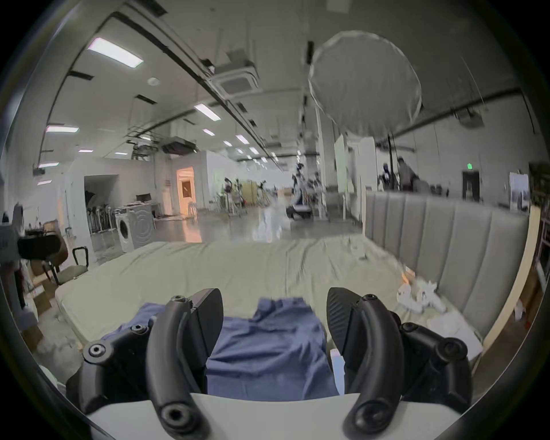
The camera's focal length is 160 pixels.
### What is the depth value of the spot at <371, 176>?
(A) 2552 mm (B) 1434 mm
(A) 2552 mm

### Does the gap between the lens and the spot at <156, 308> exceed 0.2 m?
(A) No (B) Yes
(B) Yes

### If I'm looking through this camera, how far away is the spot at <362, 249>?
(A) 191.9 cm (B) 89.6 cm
(B) 89.6 cm

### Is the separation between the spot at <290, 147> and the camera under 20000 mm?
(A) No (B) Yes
(B) Yes

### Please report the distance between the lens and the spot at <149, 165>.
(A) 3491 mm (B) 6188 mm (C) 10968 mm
(B) 6188 mm

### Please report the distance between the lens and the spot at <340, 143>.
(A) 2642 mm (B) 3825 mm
(B) 3825 mm

